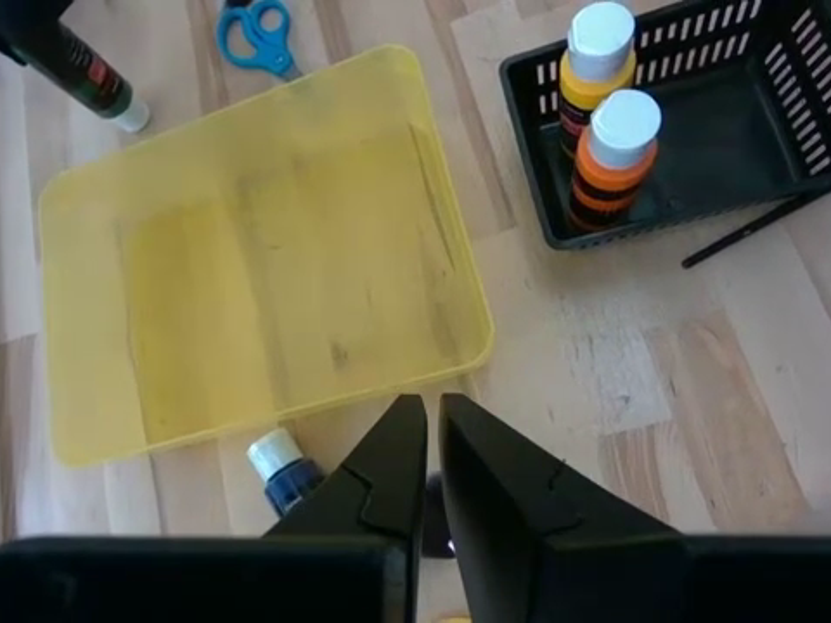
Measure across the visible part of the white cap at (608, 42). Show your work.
Actual span ~ 2.6 cm
Opposite edges: (568, 42), (632, 42)
Apparent span = 632 - 568 = 64 px
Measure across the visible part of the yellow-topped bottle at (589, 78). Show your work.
Actual span ~ 3.1 cm
Opposite edges: (561, 78), (632, 78)
Apparent span = 632 - 561 = 71 px
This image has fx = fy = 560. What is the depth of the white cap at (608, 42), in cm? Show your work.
Distance = focal length * actual span / apparent span = 560 * 2.6 / 64 = 22.8 cm
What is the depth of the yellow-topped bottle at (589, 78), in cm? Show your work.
Distance = focal length * actual span / apparent span = 560 * 3.1 / 71 = 24.5 cm
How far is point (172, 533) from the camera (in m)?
0.35
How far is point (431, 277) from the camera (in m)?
0.34
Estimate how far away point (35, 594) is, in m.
0.04
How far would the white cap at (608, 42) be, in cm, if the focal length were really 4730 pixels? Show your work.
Distance = focal length * actual span / apparent span = 4730 * 2.6 / 64 = 192.2 cm
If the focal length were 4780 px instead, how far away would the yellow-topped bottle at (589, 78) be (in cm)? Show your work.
Distance = focal length * actual span / apparent span = 4780 * 3.1 / 71 = 208.7 cm
